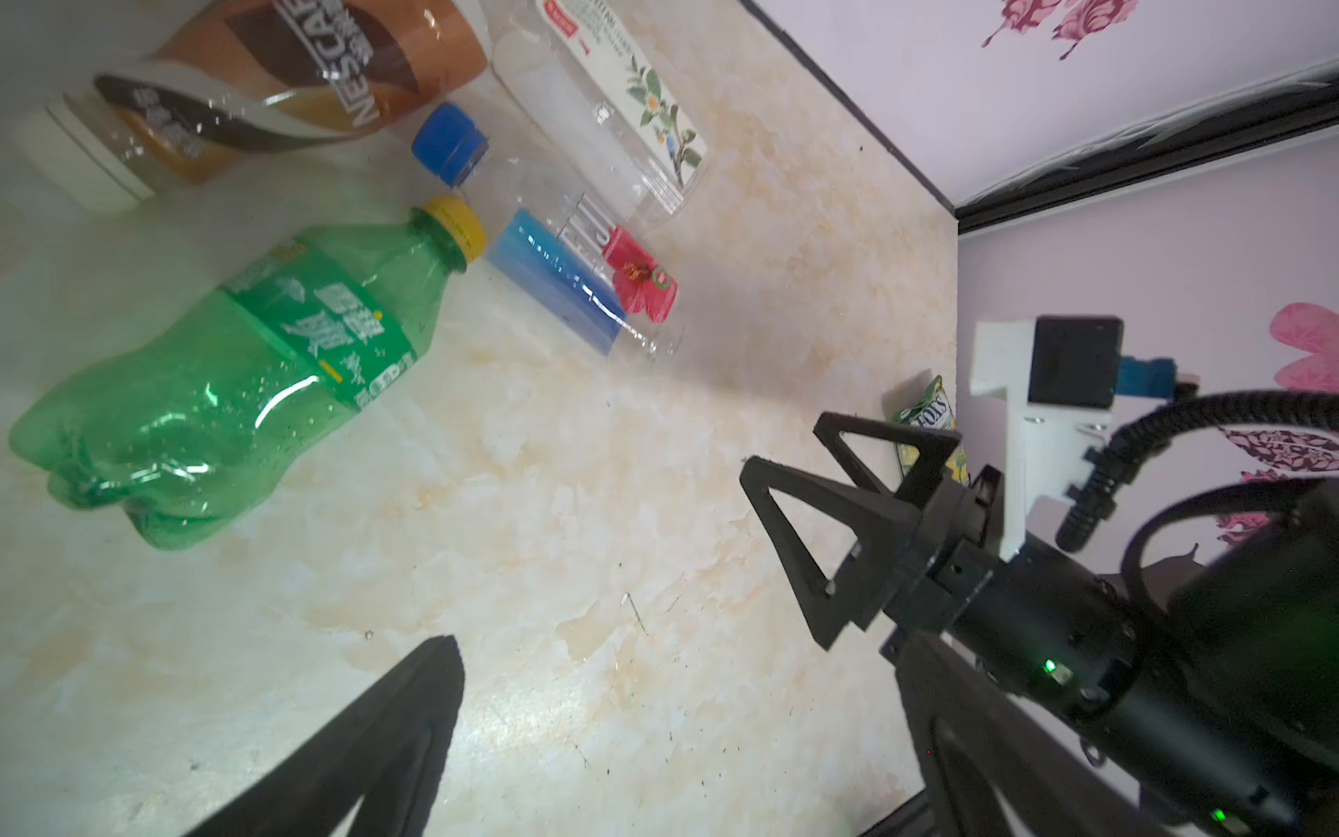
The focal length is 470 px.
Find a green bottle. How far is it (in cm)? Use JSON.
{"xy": [174, 431], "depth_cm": 14.9}
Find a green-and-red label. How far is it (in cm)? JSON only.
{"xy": [295, 286], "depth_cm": 16.5}
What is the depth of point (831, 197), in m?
0.487
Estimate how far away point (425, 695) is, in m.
0.084
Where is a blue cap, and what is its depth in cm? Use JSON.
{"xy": [448, 144], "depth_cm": 21.5}
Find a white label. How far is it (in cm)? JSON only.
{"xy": [588, 27], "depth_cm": 24.1}
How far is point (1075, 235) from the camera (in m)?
0.638
